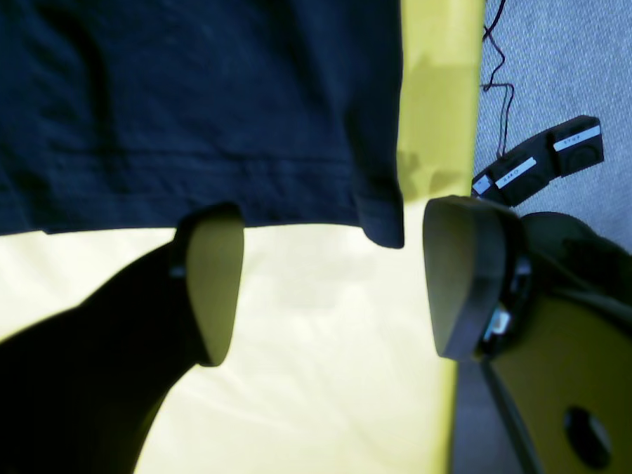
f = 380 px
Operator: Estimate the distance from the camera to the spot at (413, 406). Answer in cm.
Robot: Maybe 23.8 centimetres.
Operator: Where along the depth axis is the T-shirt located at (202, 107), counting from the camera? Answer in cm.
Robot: I'd estimate 17.2 centimetres.
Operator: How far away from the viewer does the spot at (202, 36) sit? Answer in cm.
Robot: That's 16.1 centimetres.
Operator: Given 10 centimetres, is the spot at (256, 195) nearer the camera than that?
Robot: no
